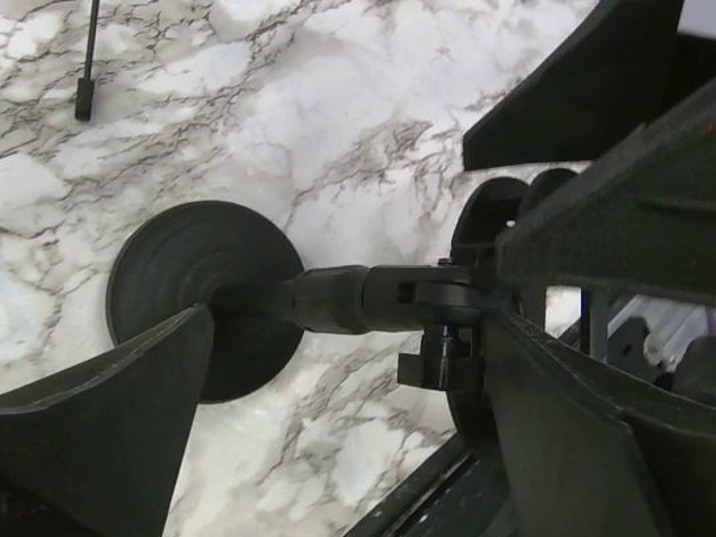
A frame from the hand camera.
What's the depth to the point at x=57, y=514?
7.7 cm
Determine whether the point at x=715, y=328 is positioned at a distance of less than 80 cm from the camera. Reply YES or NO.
YES
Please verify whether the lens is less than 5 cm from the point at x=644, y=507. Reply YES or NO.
NO
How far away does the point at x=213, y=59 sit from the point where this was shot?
31.3 cm
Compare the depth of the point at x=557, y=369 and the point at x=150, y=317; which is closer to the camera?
the point at x=557, y=369
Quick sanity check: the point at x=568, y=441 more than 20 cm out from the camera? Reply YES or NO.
NO
